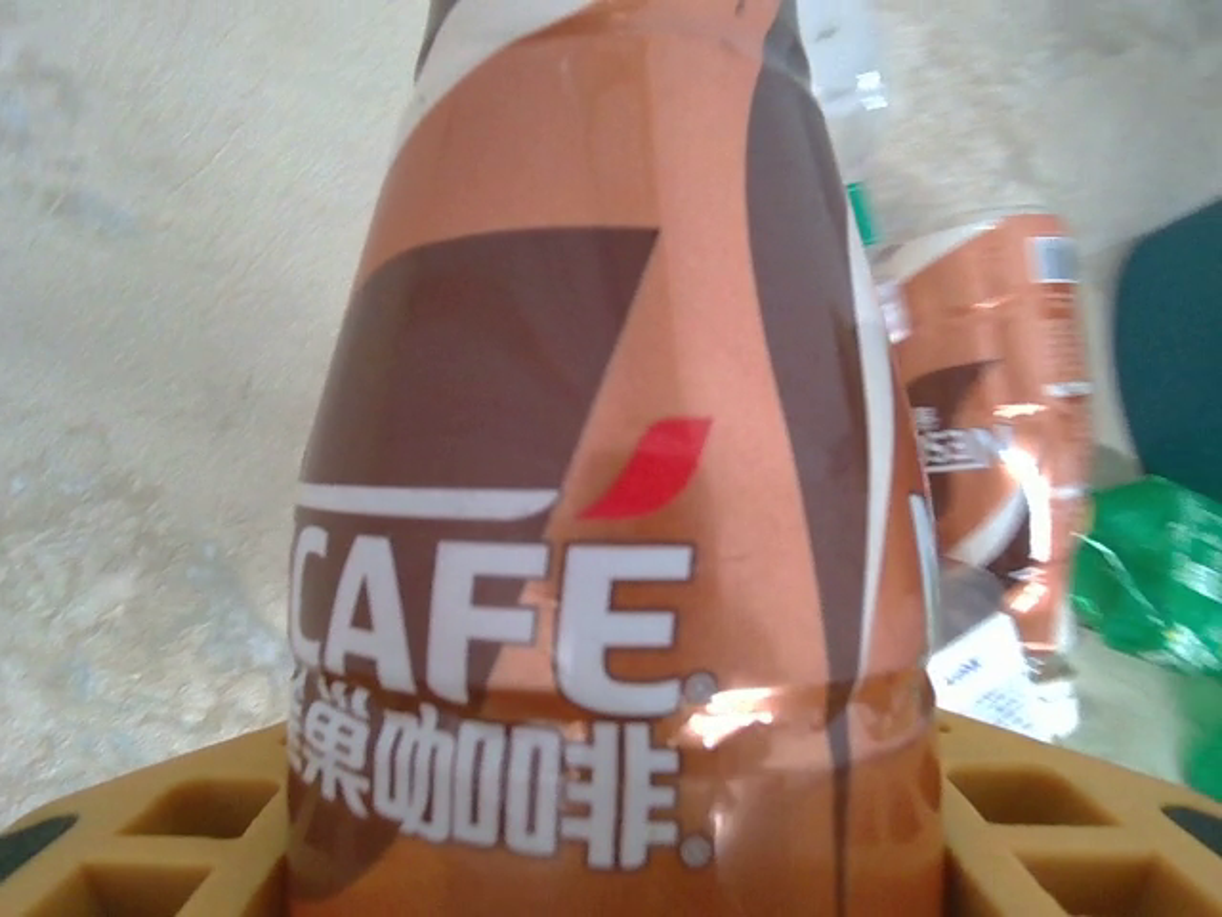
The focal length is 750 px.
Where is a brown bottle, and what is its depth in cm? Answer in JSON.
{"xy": [613, 545], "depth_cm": 4.9}
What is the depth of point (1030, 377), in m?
0.218
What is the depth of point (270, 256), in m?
0.183
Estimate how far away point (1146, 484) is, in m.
0.282
